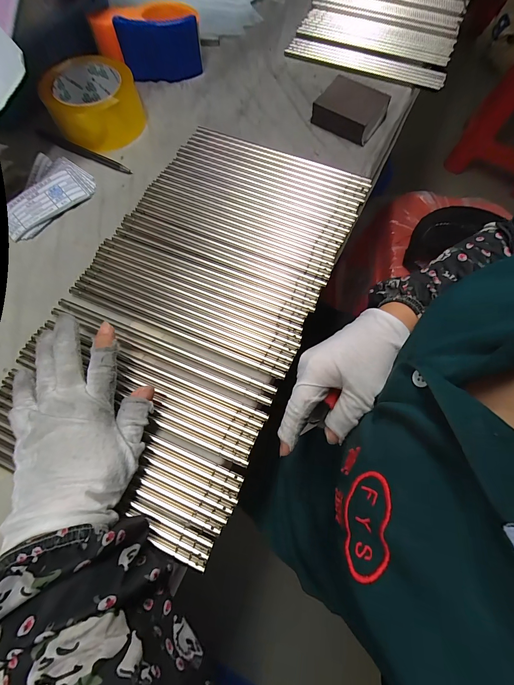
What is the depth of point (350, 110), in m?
0.37
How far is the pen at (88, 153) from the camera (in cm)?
36.2
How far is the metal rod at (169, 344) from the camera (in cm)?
27.8
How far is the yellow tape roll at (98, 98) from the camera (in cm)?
36.4
